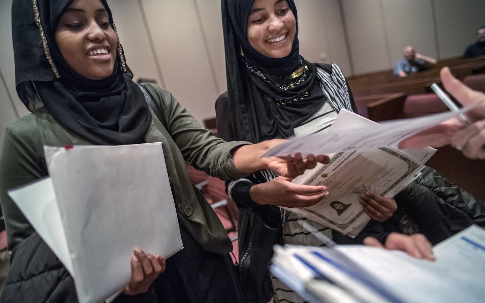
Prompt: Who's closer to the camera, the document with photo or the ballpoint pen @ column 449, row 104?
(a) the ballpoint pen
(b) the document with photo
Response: (a)

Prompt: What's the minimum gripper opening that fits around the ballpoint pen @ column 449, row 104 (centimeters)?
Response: 0.9 cm

